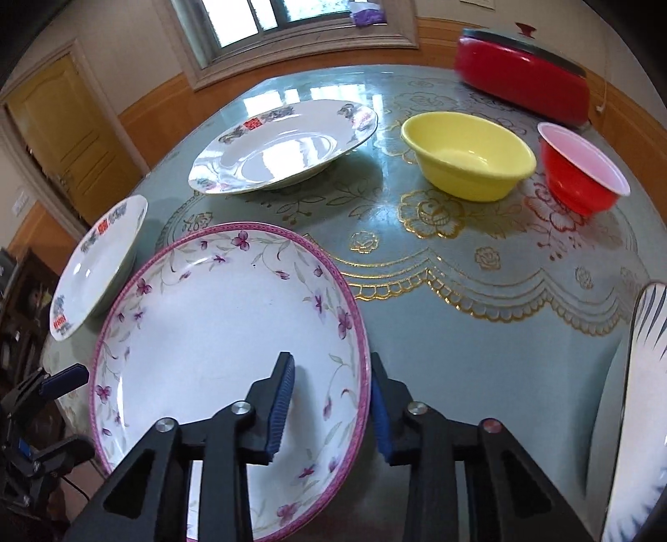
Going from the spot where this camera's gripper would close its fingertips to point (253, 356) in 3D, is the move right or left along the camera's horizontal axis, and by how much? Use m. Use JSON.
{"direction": "left", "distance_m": 0.044}

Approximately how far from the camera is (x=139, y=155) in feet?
5.64

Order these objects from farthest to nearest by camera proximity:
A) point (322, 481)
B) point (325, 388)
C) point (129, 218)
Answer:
point (129, 218), point (325, 388), point (322, 481)

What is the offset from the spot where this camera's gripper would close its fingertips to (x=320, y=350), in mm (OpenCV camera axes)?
(-5, -5, 2)

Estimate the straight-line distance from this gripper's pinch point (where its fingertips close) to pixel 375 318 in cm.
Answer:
3.7

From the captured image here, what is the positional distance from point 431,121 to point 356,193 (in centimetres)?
10.7

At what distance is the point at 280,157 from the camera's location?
9.81 inches

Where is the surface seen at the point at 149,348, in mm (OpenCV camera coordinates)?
(-136, 44, 157)

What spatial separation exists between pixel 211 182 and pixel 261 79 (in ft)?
4.74

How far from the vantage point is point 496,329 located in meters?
0.13

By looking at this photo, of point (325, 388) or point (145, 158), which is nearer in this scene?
point (325, 388)

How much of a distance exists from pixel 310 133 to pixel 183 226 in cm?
17.9

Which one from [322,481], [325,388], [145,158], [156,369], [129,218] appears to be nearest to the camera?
[322,481]

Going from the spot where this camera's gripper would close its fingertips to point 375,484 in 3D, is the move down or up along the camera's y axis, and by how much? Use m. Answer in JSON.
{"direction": "down", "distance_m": 0.060}

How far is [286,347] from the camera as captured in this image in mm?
139

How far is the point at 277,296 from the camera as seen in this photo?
0.16 metres

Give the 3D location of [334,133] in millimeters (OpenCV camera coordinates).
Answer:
(7, -170, 242)

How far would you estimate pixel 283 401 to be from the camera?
0.09 meters

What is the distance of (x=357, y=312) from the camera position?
11.7cm

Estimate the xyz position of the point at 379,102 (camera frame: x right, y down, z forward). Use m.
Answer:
(0.080, -0.296, 0.320)

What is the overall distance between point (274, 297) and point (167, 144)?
2.35 meters

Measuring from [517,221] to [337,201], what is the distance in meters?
0.15

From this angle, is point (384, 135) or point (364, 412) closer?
point (364, 412)

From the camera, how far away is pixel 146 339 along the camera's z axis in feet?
0.53

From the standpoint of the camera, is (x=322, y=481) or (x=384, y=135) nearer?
(x=322, y=481)

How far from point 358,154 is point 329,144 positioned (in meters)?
0.03

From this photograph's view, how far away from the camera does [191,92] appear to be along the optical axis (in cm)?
118.0
